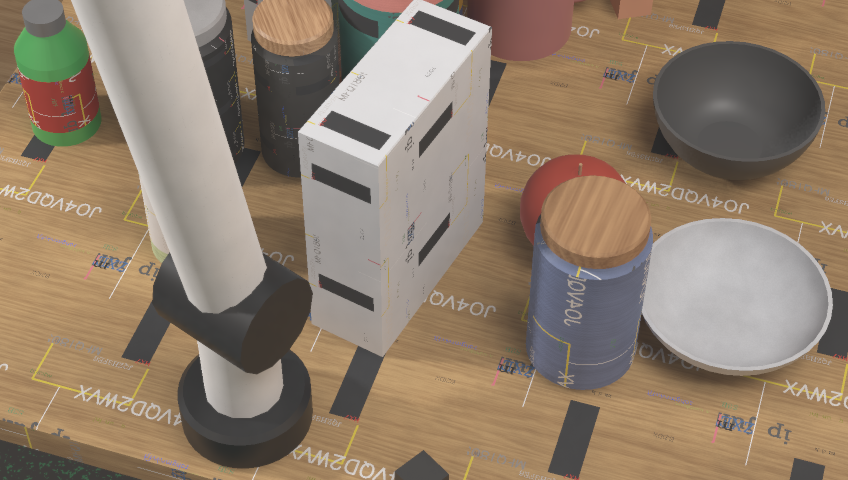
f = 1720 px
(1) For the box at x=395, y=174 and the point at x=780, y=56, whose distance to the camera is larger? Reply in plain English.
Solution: Checking the box at x=395, y=174 against the point at x=780, y=56, the farther from the camera turns out to be the point at x=780, y=56.
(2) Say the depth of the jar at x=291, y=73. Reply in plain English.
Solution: Measured from the camera, the jar at x=291, y=73 is 1.221 metres away.
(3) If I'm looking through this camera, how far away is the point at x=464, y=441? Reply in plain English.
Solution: The point at x=464, y=441 sits 1.154 metres from the camera.
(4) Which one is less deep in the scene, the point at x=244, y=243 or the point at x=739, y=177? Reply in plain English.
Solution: Comparing the point at x=244, y=243 with the point at x=739, y=177, the nearer to the camera is the point at x=244, y=243.
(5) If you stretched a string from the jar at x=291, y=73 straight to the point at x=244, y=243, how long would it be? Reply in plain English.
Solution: The point at x=244, y=243 lies at a distance from the jar at x=291, y=73 of about 0.256 metres.
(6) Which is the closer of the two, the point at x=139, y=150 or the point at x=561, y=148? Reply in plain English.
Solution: Between the point at x=139, y=150 and the point at x=561, y=148, the one closer to the camera is the point at x=139, y=150.
